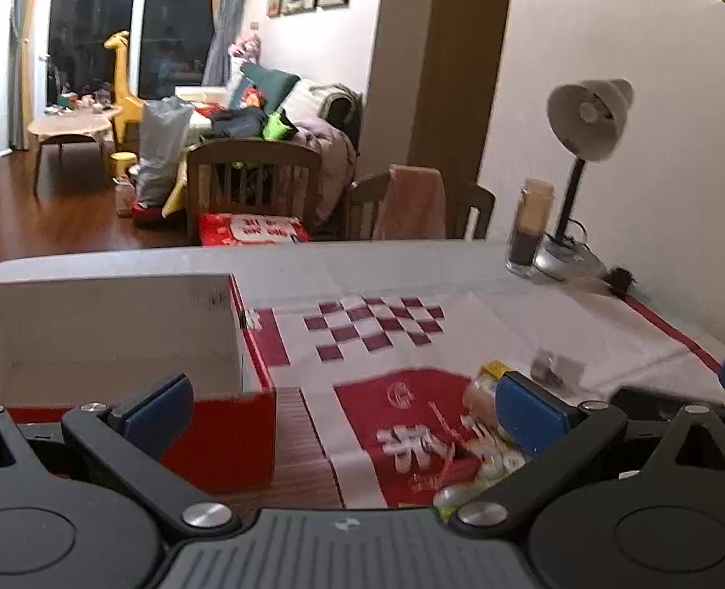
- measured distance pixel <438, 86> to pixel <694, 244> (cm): 186.3
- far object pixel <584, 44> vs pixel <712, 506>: pixel <584, 44>
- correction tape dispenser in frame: no
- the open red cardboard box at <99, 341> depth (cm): 47.4
